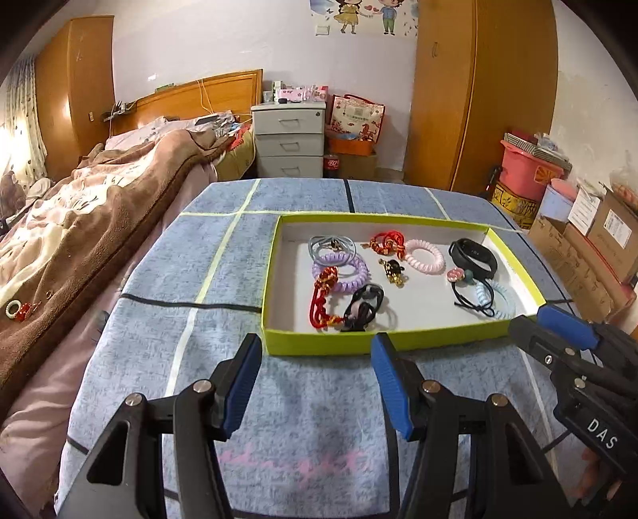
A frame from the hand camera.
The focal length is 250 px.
Q1. Along the viewing direction, how far away is the tray @ [319, 345]?
A1. 16.1 cm

Q2. Along the viewing direction, how far away is the spot at [409, 190]?
A2. 39.1 cm

Q3. Along the viewing direction, how far away is the spot at [134, 398]?
A3. 6.1 cm

Q4. Along the viewing direction, how far away is the spot at [434, 94]?
A4. 95.4 cm

Q5. Along the viewing direction, how far away is the spot at [369, 334]?
A5. 15.2 cm

Q6. Along the viewing direction, how far away is the spot at [200, 242]?
A6. 27.4 cm

